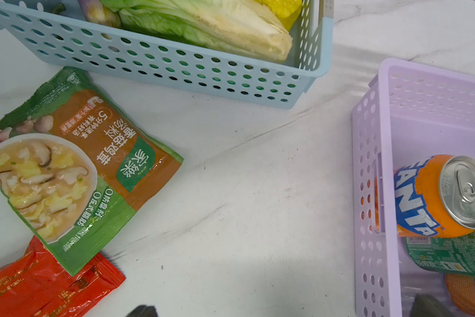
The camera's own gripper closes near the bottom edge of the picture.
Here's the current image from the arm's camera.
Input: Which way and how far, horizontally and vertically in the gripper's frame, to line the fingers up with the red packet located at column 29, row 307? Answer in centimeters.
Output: The alignment correction needed for the red packet located at column 29, row 307 in the tool frame is 18.7 centimeters to the left and 8.9 centimeters down.
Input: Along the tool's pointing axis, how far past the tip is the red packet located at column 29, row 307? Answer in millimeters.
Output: The fingertips would draw level with the red packet located at column 29, row 307 after a forward move of 68 millimeters.
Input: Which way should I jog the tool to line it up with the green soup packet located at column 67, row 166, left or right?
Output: With the gripper as reference, the green soup packet located at column 67, row 166 sits to the left.
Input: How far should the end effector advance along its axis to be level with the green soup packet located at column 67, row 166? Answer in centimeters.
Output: Along the tool axis, the green soup packet located at column 67, row 166 sits beyond the tool tip by 13.9 centimeters.
